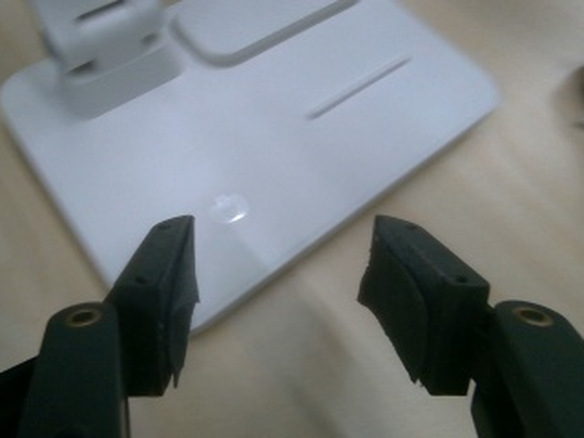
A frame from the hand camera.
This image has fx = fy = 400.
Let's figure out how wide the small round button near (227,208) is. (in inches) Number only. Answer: 0.5
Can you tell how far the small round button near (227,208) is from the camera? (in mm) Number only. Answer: 132
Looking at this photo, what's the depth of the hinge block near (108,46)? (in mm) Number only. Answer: 132
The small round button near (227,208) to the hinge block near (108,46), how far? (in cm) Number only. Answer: 6.7
